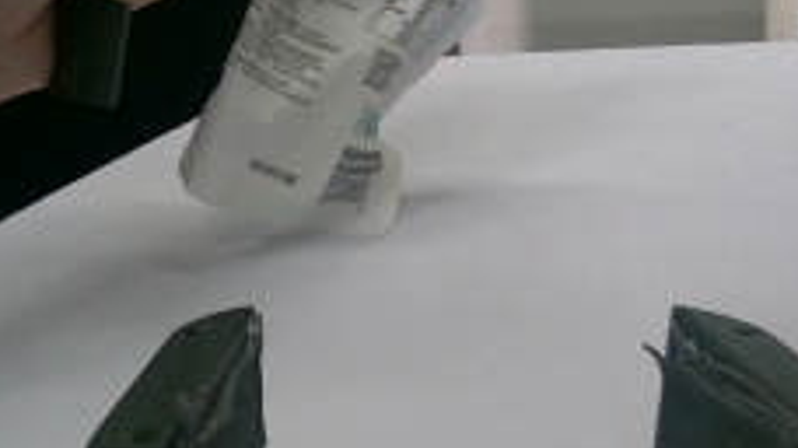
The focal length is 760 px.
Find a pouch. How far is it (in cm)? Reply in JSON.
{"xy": [341, 57], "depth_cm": 29.0}
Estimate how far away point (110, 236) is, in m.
0.37
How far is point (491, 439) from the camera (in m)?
0.21
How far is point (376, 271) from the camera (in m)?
0.29
